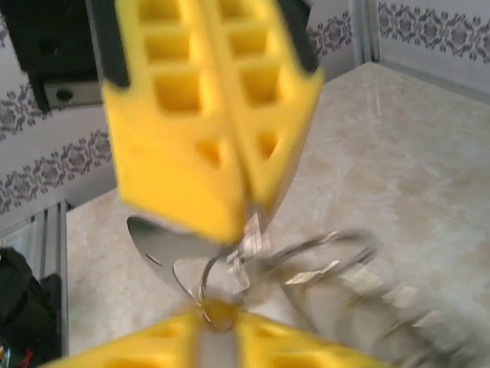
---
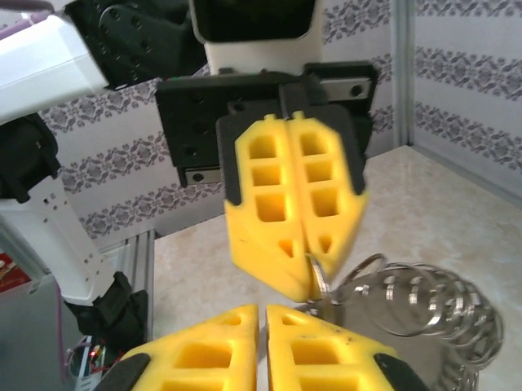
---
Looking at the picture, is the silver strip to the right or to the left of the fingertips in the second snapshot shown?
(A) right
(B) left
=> (A) right
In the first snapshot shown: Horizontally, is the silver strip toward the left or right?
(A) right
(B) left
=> (B) left
